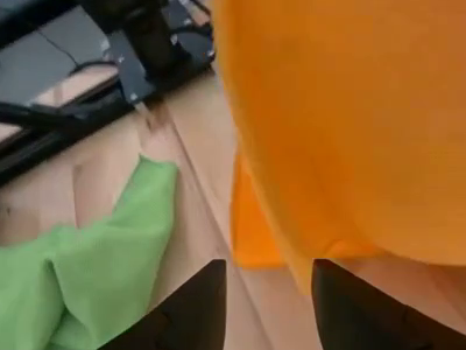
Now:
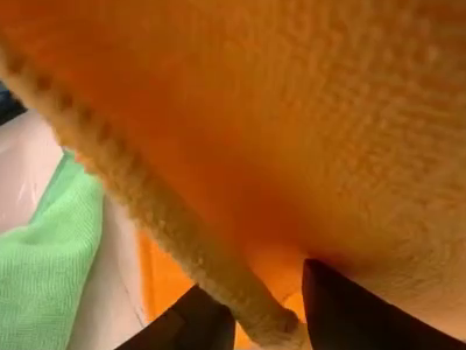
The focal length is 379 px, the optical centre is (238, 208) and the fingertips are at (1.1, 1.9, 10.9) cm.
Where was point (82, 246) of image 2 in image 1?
[159, 228]
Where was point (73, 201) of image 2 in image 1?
[151, 194]
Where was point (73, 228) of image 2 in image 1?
[152, 214]
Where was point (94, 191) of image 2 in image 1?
[166, 188]
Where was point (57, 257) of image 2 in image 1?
[141, 235]
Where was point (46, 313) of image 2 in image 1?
[132, 277]
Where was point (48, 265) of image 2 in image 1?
[134, 241]
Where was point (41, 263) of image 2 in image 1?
[129, 239]
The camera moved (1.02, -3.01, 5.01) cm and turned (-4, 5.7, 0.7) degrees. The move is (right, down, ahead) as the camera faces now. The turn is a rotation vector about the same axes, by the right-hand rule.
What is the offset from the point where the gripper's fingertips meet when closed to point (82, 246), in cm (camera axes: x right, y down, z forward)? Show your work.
Same point in image 1: (159, 228)
Lens distortion: small
Corrected for the turn = (159, 228) rotated by (4, -5.7, -0.7) degrees = (119, 203)
Disparity in y = 203 − 246 = -43 px
Pixels from centre = 203 − 208 = -5 px
Depth = (focal length × move down − pixels from centre × move ahead) / disparity = (379 × (-3.01) − (-5) × 5.01) / (-43) = (-1140.79 − (-25.05)) / (-43) = -1115.74 / (-43) = 25.9 cm
Right of the camera = (x − centre x) × depth / focal length = (82 − 238) × 25.9 / 379 = -10.7 cm
Down from the camera = (y − centre y) × depth / focal length = (246 − 208) × 25.9 / 379 = 2.6 cm
From the fingertips = (right, down, depth) − fingertips = (-10.7, 2.6, 25.9) − (1.1, 1.9, 10.9) = (-11.8, 0.7, 15.0) cm
Between the fingers? no
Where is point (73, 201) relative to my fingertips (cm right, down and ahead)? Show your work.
Same point in image 1: (151, 194)
Lens distortion: small
Corrected for the turn = (151, 194) rotated by (4, -5.7, -0.7) degrees = (109, 168)
Disparity in x = 109 − 73 = 36 px
Pixels from centre = 109 − 238 = -129 px
Depth = (focal length × move right − pixels from centre × move ahead) / disparity = (379 × 1.02 − (-129) × 5.01) / 36 = (386.58 − (-646.29)) / 36 = 1032.87 / 36 = 28.7 cm
Right of the camera = (x − centre x) × depth / focal length = (73 − 238) × 28.7 / 379 = -12.5 cm
Down from the camera = (y − centre y) × depth / focal length = (201 − 208) × 28.7 / 379 = -0.5 cm
From the fingertips = (right, down, depth) − fingertips = (-12.5, -0.5, 28.7) − (1.1, 1.9, 10.9) = (-13.6, -2.4, 17.8) cm
Between the fingers? no
